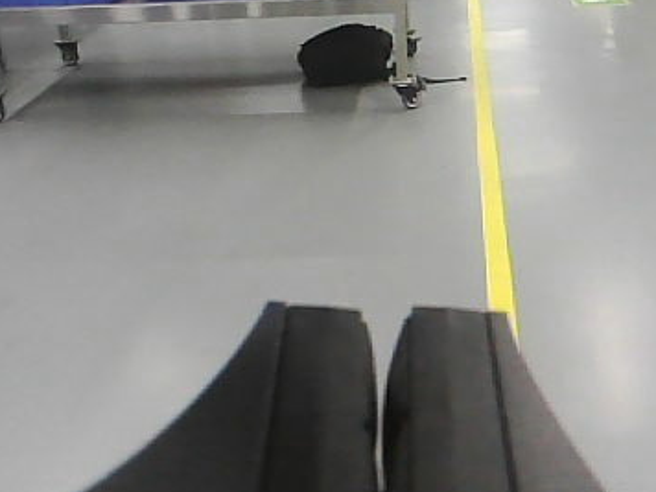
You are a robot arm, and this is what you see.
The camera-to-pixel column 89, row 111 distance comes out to 10.2 ft.
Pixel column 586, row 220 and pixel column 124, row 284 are 3.6 ft apart.
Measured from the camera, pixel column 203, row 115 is 9.9 ft away.
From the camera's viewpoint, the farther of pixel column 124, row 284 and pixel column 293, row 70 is pixel column 293, row 70.
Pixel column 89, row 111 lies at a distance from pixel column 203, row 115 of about 1.4 ft.
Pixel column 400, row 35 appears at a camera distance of 9.6 ft.
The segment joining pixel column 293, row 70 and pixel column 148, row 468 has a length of 11.2 ft.
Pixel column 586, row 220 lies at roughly 7.2 ft from the camera.
